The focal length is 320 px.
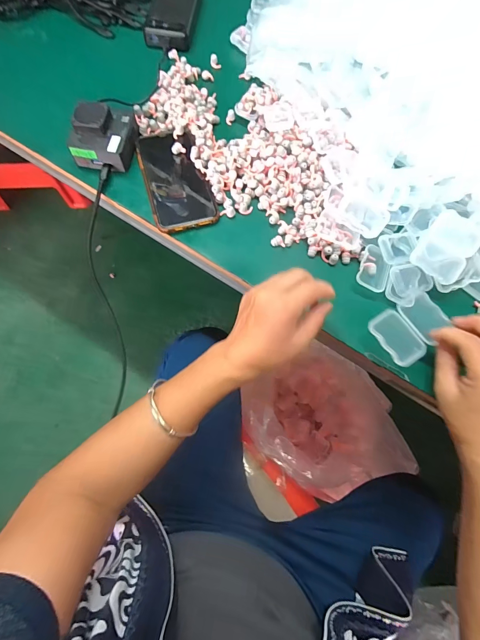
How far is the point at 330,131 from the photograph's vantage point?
41.4 centimetres

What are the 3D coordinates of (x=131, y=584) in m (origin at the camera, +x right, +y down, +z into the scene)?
(-0.089, 0.218, 0.263)

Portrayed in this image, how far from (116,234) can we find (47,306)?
1.135 ft

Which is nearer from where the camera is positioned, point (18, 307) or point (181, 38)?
point (181, 38)

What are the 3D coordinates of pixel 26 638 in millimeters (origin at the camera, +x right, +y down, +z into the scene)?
(-119, 178, 178)

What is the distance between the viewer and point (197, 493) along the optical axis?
0.424 m

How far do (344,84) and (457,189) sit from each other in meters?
0.227

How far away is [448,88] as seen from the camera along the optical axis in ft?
1.444

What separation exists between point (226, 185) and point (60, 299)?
3.066 ft

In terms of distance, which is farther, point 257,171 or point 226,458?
point 226,458

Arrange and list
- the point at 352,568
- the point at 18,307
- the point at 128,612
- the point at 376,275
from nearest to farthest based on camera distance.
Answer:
the point at 128,612, the point at 376,275, the point at 352,568, the point at 18,307

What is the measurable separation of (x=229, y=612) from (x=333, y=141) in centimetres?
52.9

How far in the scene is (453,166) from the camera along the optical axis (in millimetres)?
416

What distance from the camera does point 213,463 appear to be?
45.5 cm

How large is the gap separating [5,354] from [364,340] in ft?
3.832

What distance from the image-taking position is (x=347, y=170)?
40.8cm

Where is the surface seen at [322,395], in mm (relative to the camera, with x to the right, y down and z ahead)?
(209, 191, 813)

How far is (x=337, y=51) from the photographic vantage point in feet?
1.625

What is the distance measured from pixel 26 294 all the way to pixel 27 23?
79.8 centimetres

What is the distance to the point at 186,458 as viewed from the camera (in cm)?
43.4

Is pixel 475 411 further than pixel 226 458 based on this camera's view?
No

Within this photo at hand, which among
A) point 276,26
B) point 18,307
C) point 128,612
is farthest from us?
point 18,307

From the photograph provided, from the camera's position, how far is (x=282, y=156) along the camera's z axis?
0.405 meters
